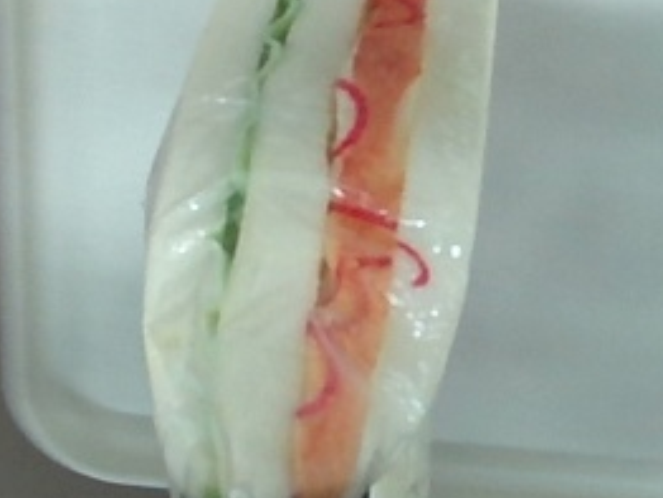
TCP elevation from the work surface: 0.125 meters
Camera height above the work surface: 0.259 meters
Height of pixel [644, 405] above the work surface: 0.000 meters
